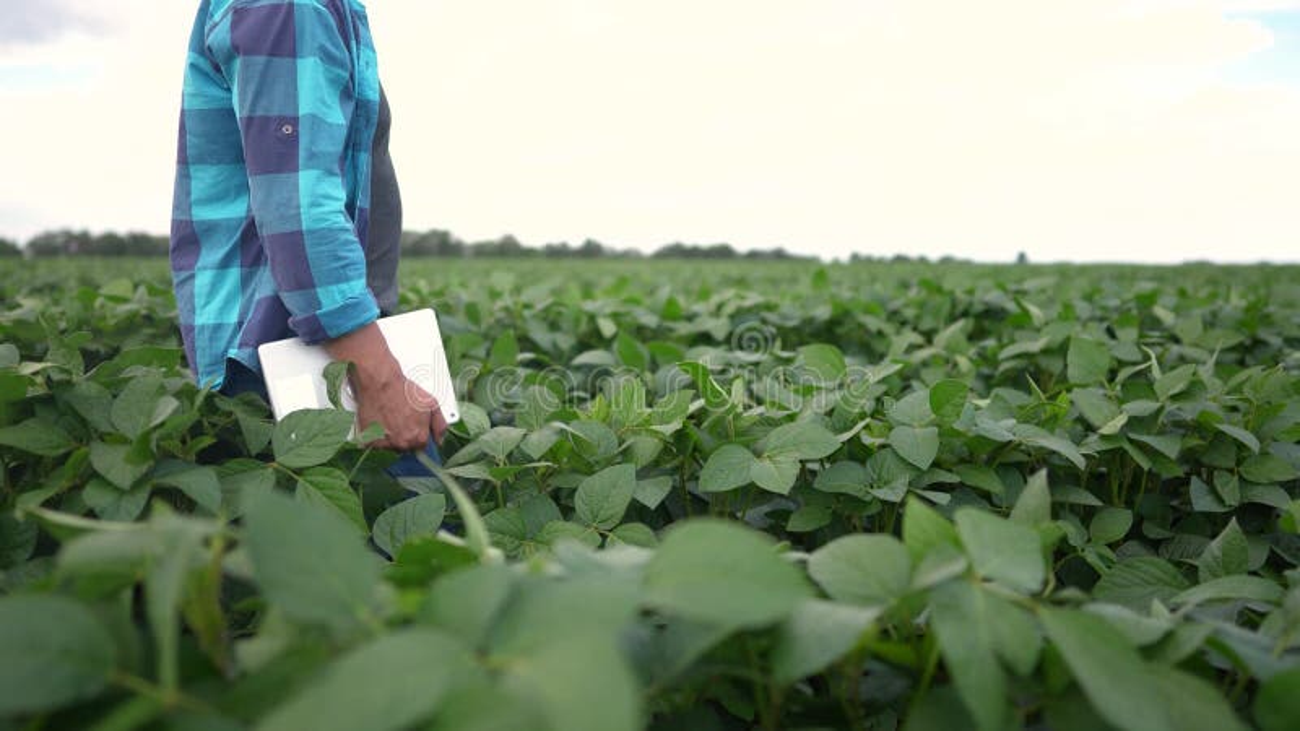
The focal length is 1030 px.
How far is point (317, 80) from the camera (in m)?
1.221
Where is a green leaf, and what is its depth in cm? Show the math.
Location: (722, 575)
Edges: (649, 564), (811, 592)
Size in the image = √((811 - 649)² + (592 - 564)²) = 164 px
Physical size ≈ 11.0 cm
Distance from the camera = focal length × physical size / size in the image = 1030 × 11.0 / 164 = 69.1 cm
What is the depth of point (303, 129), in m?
1.218
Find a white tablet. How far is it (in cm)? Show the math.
Location: (311, 363)
Edges: (265, 377), (446, 356)
Size in the image = √((446 - 265)² + (377 - 356)²) = 182 px
Physical size ≈ 22.4 cm
Distance from the camera = focal length × physical size / size in the image = 1030 × 22.4 / 182 = 126.8 cm
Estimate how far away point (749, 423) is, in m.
1.256
